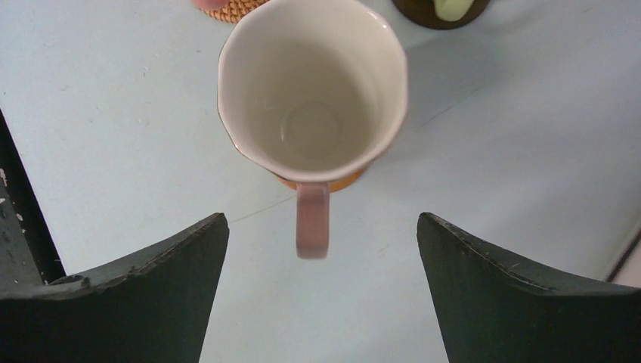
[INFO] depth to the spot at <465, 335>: 10.0 cm.
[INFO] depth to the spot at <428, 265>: 13.4 cm.
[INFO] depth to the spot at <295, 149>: 24.9 cm.
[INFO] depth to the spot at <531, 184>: 25.5 cm.
